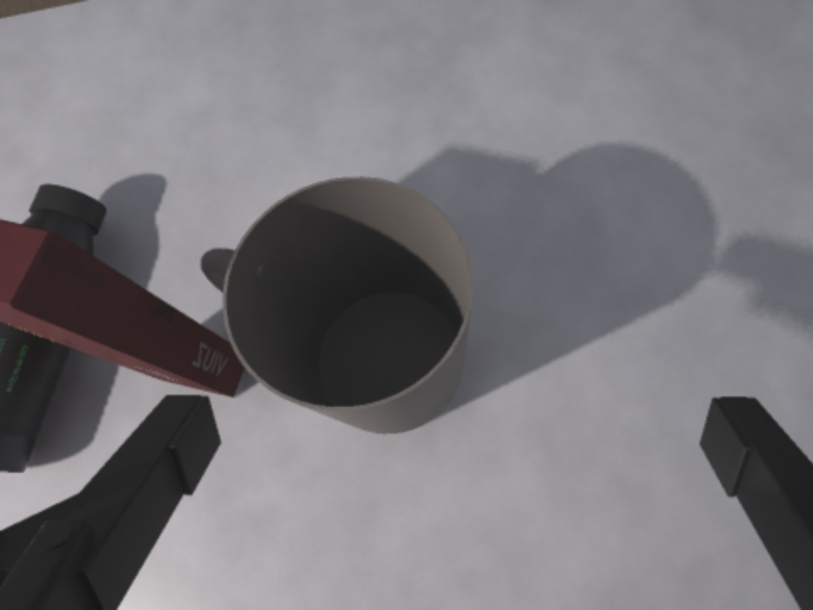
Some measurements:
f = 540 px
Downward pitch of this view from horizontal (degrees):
70
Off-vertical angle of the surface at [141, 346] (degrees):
0
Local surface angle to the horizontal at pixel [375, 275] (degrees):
88
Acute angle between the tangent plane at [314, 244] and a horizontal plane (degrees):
88
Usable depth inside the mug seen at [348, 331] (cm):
10
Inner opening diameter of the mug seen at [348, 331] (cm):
8
